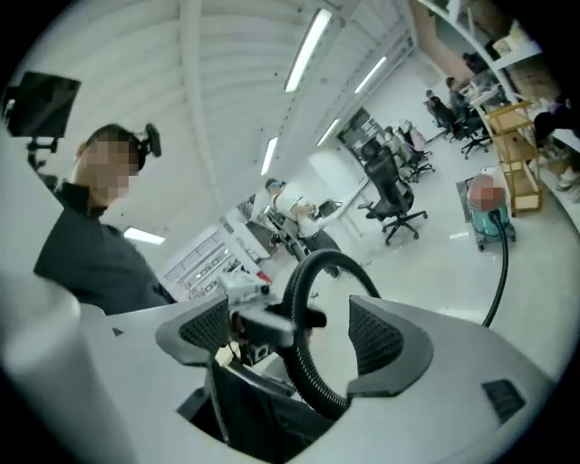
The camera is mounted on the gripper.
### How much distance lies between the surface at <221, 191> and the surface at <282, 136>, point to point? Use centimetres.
223.2 cm

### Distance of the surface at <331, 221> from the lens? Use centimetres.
160.8 cm

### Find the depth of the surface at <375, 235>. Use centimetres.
197.5 cm

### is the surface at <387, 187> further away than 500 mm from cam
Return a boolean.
true

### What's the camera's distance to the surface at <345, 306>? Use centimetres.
130.3 cm

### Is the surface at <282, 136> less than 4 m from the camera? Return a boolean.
true

